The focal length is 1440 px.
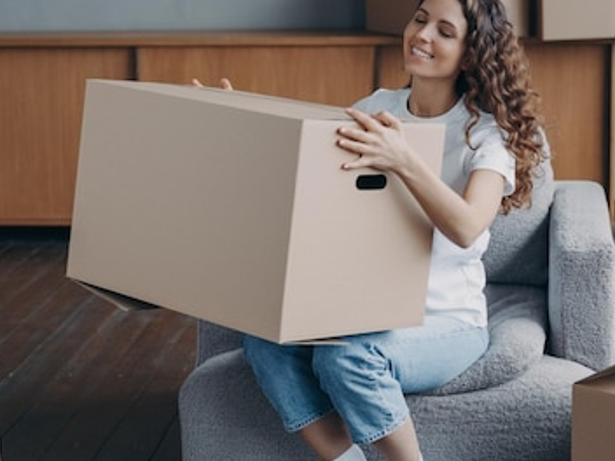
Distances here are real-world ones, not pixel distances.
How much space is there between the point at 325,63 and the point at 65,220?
3.35ft

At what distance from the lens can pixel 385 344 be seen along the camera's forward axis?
2370 millimetres

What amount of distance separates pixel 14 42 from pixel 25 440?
6.70 ft

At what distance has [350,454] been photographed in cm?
246

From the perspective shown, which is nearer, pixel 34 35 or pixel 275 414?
pixel 275 414

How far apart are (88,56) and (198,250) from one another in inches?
107

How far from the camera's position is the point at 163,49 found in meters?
4.76

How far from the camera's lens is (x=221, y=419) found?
260cm

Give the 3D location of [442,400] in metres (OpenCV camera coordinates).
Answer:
(0.24, 0.30, 2.51)

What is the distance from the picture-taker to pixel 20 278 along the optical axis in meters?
4.44

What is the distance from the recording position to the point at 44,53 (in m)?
4.80

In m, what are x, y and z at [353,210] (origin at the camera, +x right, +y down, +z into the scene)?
(0.07, -0.03, 2.10)

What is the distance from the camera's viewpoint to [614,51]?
4.62m

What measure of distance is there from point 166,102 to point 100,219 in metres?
0.26

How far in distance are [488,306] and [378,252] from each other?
70 centimetres

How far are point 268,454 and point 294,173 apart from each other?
0.76 meters

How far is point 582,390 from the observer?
7.04 feet

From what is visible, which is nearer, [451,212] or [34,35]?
[451,212]

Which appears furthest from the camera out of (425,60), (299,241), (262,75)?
(262,75)

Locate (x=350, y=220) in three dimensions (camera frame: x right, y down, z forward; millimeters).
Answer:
(62, -14, 2102)

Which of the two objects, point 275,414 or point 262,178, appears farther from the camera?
point 275,414

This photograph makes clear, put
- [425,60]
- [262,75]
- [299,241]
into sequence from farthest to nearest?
[262,75] > [425,60] > [299,241]

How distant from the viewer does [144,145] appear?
2.26 m
